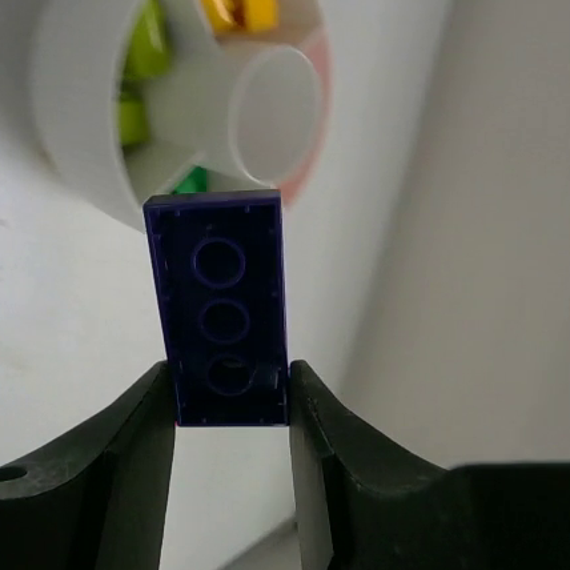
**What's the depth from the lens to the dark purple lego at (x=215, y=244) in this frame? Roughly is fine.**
It's about 12 cm away.

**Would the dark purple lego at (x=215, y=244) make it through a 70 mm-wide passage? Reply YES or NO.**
YES

